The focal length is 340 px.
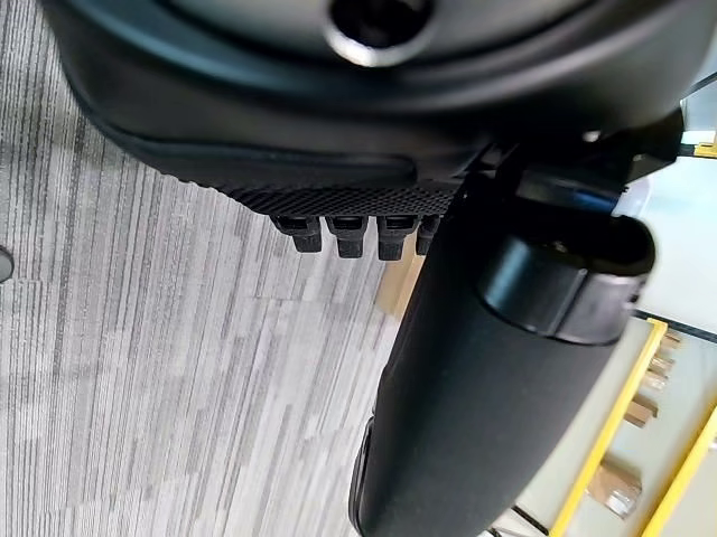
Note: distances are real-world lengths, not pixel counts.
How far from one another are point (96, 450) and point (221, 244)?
45.0 cm

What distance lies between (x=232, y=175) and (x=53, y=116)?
589 mm

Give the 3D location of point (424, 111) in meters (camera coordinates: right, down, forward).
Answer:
(0.006, -0.024, 0.047)

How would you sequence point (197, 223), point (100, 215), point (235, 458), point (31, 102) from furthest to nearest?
point (235, 458), point (197, 223), point (100, 215), point (31, 102)

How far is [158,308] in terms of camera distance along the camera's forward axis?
24.49 inches

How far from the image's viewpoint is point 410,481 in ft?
0.244

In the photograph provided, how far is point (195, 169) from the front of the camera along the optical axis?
0.203ft

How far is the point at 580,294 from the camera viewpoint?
5.2 cm

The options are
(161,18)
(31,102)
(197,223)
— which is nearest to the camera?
(161,18)

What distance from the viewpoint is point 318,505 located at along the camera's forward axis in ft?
4.140

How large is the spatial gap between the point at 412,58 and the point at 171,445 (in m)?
0.924

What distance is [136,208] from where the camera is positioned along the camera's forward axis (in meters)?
0.543

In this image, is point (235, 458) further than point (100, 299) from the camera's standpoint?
Yes

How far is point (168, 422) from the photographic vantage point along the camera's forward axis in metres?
0.723

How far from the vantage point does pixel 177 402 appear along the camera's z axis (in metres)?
0.719

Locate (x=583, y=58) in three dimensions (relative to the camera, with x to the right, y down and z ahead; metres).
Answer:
(0.024, -0.027, 0.041)

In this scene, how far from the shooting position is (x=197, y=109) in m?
0.050

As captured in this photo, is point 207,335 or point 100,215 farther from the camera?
point 207,335

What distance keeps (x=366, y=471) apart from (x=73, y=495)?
0.868 m

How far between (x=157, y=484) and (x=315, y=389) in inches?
16.47

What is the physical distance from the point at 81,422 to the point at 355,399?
753 mm

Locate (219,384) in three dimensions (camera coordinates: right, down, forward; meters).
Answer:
(-0.363, 0.229, 0.777)

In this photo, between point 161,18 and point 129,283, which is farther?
point 129,283
